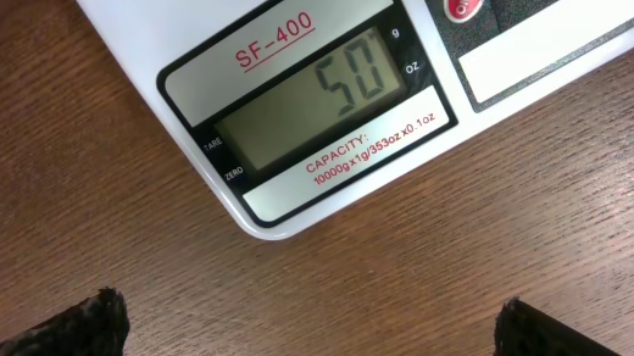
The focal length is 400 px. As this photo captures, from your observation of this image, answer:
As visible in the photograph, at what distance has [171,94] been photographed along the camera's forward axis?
0.11 m

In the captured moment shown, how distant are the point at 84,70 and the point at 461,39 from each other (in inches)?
4.63

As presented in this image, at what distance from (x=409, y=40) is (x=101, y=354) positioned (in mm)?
107

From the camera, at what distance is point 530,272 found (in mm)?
144

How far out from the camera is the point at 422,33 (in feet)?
0.35

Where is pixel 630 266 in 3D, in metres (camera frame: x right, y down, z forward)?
(0.115, 0.032, 0.142)

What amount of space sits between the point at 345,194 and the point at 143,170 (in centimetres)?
7.1

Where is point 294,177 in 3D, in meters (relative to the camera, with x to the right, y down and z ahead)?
(-0.007, 0.000, 0.119)

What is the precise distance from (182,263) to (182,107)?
0.207ft

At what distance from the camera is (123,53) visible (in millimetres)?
106

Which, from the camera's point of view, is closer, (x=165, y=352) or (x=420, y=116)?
(x=420, y=116)

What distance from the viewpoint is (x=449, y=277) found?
145mm

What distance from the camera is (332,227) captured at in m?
0.14

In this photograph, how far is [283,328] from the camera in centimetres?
15.1

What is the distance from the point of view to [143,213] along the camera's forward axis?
14.1cm

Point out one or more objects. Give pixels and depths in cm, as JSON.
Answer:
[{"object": "display", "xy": [307, 98], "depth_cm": 11.1}]

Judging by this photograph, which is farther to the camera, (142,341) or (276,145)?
(142,341)
